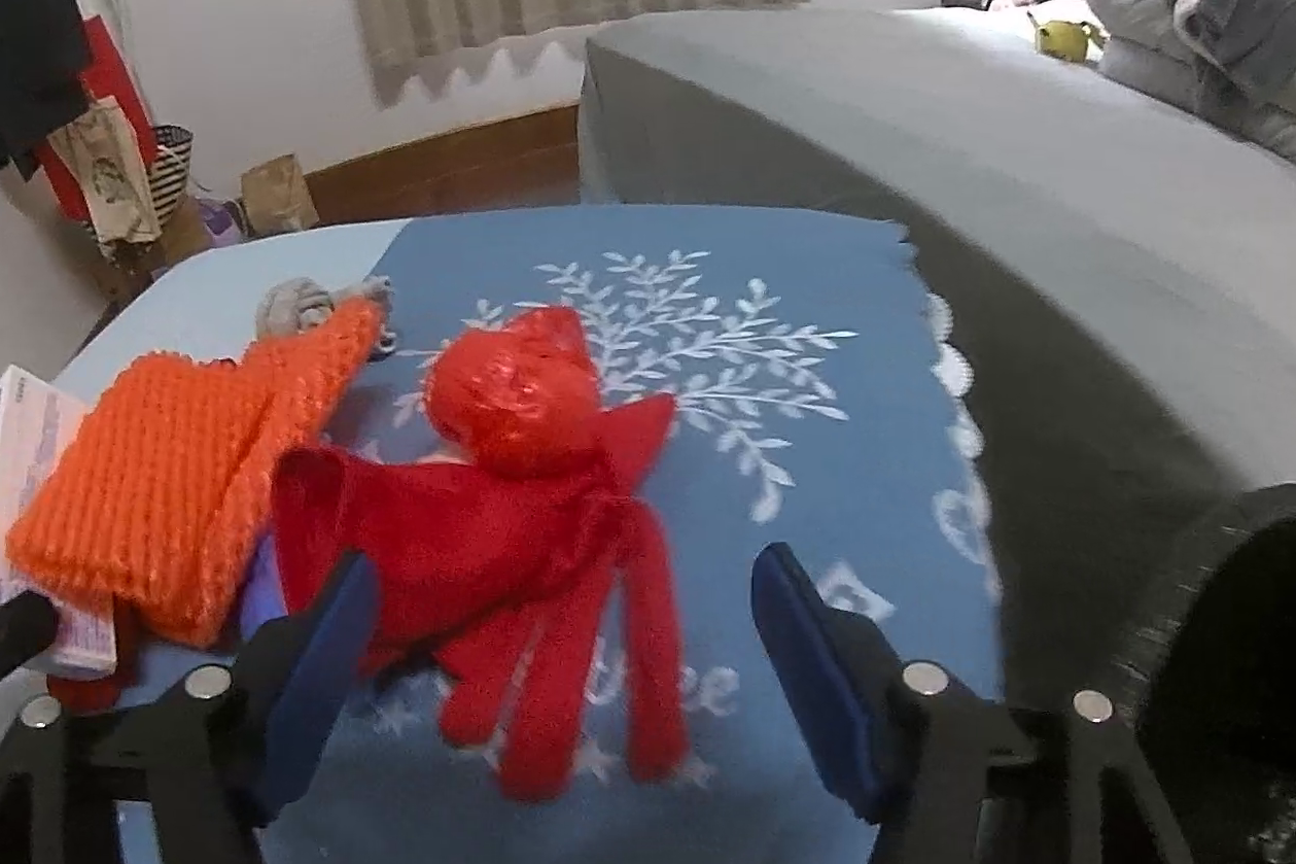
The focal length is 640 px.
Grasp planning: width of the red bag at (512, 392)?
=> 5.4 cm.
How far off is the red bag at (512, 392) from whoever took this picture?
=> 18.2 cm.
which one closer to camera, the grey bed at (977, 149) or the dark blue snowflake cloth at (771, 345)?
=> The dark blue snowflake cloth.
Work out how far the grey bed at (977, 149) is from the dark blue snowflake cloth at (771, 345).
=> 50.5 cm.
